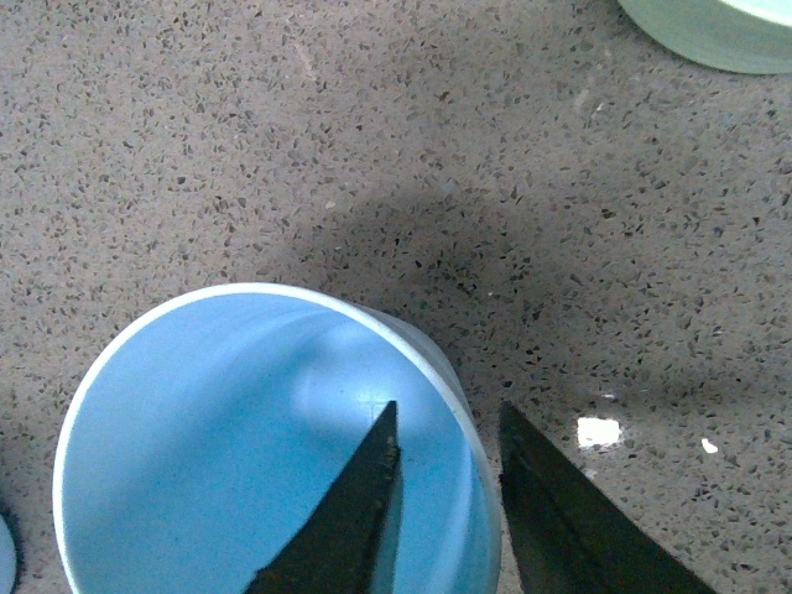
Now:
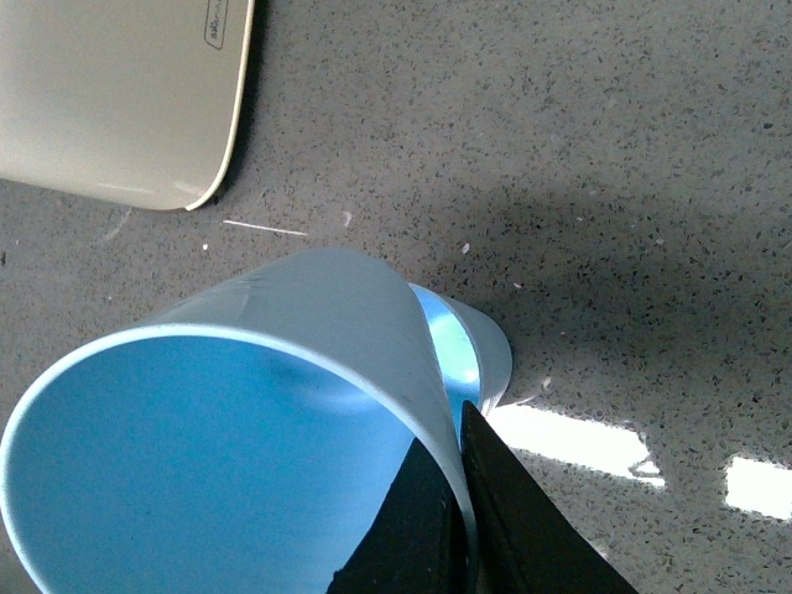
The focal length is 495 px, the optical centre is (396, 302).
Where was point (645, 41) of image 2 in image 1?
[37, 102]
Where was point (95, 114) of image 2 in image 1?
out of view
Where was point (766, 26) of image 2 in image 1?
[145, 69]
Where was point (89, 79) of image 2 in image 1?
out of view
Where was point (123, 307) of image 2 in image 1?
out of view
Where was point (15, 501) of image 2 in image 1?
on the gripper
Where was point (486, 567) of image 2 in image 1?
on the gripper
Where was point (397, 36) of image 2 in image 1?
out of view
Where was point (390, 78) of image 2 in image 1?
out of view
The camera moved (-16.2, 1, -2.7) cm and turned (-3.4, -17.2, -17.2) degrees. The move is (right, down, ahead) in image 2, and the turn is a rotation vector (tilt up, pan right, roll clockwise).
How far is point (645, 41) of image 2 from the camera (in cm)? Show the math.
Match in image 1: (37, 102)
Lens distortion: small
Without the rotation = (37, 102) rotated by (3.4, 17.2, 17.2) degrees = (287, 29)
Disparity in x = 287 - 645 = -358 px
Pixels from centre = 287 - 396 = -109 px
Depth = (focal length * move right - pixels from centre * move ahead) / disparity = (495 * (-16.2) - (-109) * (-2.7)) / (-358) = (-8019 - 294.3) / (-358) = -8313.3 / (-358) = 23.2 cm
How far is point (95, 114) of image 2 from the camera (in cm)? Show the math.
Match in image 1: out of view, so can't triangulate
Estimated depth ≈ 25.9 cm
